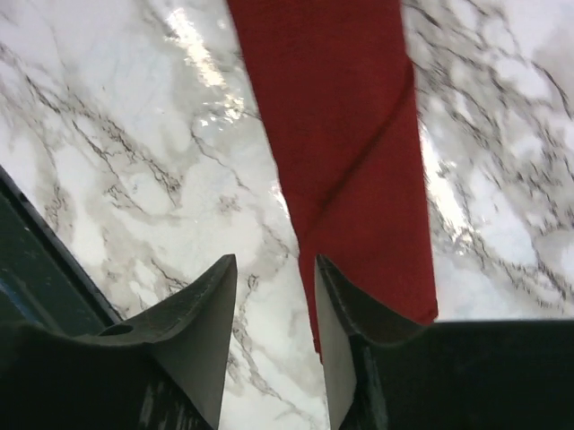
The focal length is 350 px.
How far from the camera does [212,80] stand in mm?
218

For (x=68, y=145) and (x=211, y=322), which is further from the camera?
(x=68, y=145)

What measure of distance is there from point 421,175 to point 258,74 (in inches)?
4.49

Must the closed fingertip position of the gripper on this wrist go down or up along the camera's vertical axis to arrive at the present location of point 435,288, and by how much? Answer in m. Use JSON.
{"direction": "down", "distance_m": 0.029}

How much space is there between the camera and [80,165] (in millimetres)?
254

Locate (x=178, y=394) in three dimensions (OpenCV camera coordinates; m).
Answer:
(-0.022, 0.035, 0.069)

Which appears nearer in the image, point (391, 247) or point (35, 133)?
point (391, 247)

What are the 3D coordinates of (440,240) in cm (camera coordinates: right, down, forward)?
(9.9, 1.5, 22.9)

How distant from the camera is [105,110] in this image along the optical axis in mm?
236

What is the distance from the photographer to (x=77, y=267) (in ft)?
0.945

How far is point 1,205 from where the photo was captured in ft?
0.910

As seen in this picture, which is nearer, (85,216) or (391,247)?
(391,247)

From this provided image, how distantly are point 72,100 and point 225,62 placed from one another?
113mm

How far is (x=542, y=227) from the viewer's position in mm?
216

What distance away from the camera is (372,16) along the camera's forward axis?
0.187 metres

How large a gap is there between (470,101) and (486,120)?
15 millimetres

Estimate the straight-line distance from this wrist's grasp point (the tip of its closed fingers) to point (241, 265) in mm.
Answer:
116

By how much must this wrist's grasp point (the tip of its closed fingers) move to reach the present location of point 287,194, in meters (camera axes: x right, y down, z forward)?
(0.005, -0.034, 0.081)

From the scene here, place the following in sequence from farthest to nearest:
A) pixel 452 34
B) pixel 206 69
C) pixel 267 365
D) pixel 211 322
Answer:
pixel 267 365 > pixel 206 69 > pixel 452 34 > pixel 211 322

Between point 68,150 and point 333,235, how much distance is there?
198mm

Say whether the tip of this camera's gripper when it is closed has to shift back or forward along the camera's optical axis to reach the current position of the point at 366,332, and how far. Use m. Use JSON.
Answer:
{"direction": "back", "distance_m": 0.079}

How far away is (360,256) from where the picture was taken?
22.1 centimetres

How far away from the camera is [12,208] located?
0.277 metres

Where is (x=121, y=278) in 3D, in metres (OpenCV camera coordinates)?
(-0.136, 0.050, 0.283)

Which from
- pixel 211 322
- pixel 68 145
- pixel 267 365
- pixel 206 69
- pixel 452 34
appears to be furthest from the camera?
pixel 267 365

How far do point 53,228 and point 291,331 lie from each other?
0.675 ft

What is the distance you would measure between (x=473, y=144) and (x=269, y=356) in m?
0.216
